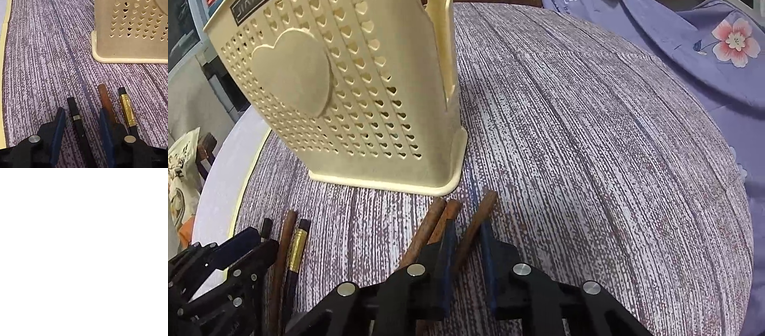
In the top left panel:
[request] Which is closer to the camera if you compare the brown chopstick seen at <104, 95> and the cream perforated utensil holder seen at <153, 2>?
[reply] The cream perforated utensil holder.
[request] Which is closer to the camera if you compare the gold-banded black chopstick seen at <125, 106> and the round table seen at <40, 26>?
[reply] The gold-banded black chopstick.
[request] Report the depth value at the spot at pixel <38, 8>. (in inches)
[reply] 10 in.
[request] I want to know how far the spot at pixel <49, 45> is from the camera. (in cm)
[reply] 18 cm.
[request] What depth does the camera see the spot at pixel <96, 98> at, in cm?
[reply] 14 cm.
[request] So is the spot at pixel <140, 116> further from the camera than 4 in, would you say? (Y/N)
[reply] Y.
